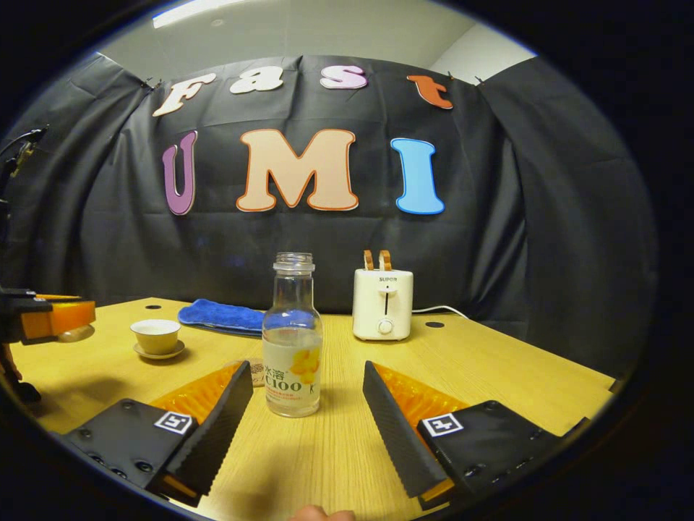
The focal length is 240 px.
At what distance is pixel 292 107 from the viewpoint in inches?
25.55

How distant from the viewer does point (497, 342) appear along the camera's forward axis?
421mm

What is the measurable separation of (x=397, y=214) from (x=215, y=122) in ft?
2.46

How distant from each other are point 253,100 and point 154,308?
91.5cm

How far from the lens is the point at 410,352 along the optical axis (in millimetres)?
413

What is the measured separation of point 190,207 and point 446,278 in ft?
2.87

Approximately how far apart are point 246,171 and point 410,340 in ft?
2.33

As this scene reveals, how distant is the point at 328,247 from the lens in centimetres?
67.6

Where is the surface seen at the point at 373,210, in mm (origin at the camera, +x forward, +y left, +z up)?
(673, -81, 169)

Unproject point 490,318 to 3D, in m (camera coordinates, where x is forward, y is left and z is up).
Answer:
(0.713, -0.536, -0.229)

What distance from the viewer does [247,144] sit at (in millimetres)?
627

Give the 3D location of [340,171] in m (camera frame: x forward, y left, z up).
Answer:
(0.657, 0.014, 0.304)

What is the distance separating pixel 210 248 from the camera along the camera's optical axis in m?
0.65

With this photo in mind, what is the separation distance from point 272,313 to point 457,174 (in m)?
0.77

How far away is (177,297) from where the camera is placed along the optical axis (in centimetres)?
65.3

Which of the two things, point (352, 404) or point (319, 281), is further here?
point (319, 281)

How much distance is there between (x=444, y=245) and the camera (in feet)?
2.25

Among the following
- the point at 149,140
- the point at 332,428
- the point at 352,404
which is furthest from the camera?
the point at 149,140

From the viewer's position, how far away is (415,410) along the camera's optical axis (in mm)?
86

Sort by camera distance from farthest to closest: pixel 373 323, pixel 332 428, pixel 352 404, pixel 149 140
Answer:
pixel 149 140 > pixel 373 323 > pixel 352 404 > pixel 332 428

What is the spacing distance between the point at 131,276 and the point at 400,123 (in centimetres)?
119.6

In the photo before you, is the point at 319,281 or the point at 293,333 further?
the point at 319,281

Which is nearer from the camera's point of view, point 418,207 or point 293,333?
point 293,333
